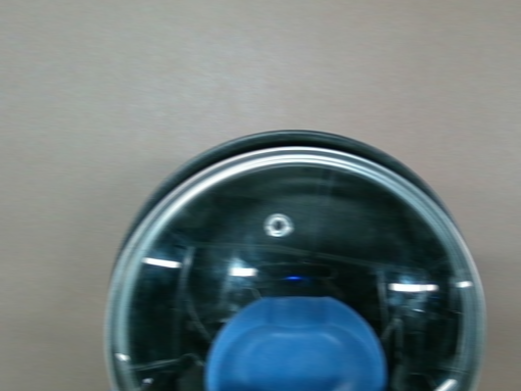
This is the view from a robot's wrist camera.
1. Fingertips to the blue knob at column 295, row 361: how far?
35 mm
